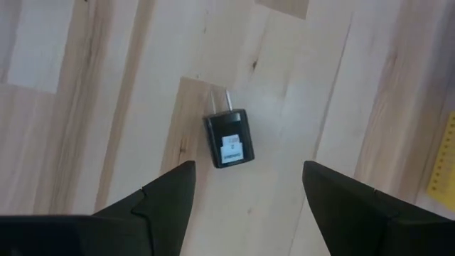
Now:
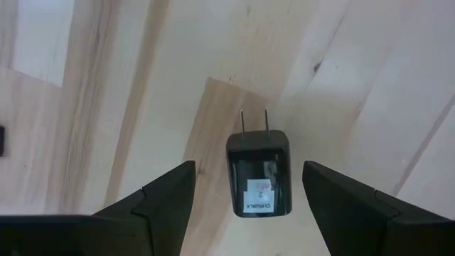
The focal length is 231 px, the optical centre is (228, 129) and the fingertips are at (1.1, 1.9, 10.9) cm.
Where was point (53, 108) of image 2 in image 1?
[47, 114]
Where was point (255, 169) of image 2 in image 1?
[226, 129]
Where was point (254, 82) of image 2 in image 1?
[214, 77]
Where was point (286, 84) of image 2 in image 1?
[236, 77]
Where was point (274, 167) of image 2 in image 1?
[239, 125]
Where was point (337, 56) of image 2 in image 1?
[266, 58]
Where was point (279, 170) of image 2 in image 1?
[243, 127]
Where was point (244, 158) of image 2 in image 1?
[218, 121]
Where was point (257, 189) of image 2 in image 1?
[229, 143]
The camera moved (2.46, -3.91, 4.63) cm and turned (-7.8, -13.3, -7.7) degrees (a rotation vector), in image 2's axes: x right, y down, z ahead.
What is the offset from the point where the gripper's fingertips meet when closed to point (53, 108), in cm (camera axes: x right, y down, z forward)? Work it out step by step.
Match in image 1: (47, 114)
Lens distortion: small
Corrected for the turn = (47, 114) rotated by (7.8, 13.3, 7.7) degrees = (123, 68)
Shift in x = 123 - 53 = 70 px
Pixels from centre = 123 - 228 = -105 px
Depth = (focal length * move right - pixels from centre * move ahead) / shift = (231 * 2.46 - (-105) * 4.63) / 70 = (568.26 - (-486.15)) / 70 = 1054.41 / 70 = 15.1 cm
Right of the camera = (x - centre x) * depth / focal length = (53 - 228) * 15.1 / 231 = -11.4 cm
Down from the camera = (y - centre y) * depth / focal length = (108 - 129) * 15.1 / 231 = -1.4 cm
Offset = (right, down, depth) - fingertips = (-11.4, -1.4, 15.1) - (1.1, 1.9, 10.9) = (-12.5, -3.3, 4.2) cm
If I closed now, would that point be between the fingertips? no
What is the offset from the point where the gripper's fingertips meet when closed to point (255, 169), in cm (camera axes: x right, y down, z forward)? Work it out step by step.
Match in image 1: (226, 129)
Lens distortion: small
Corrected for the turn = (226, 129) rotated by (7.8, 13.3, 7.7) degrees = (283, 100)
Shift in y = 100 - 169 = -69 px
Pixels from centre = 100 - 129 = -29 px
Depth = (focal length * move down - pixels from centre * move ahead) / shift = (231 * (-3.91) - (-29) * 4.63) / (-69) = (-903.21 - (-134.27)) / (-69) = -768.94 / (-69) = 11.1 cm
Right of the camera = (x - centre x) * depth / focal length = (255 - 228) * 11.1 / 231 = 1.3 cm
Down from the camera = (y - centre y) * depth / focal length = (169 - 129) * 11.1 / 231 = 1.9 cm
Offset = (right, down, depth) - fingertips = (1.3, 1.9, 11.1) - (1.1, 1.9, 10.9) = (0.2, 0.0, 0.2) cm
If I closed now, would that point be between the fingertips? yes
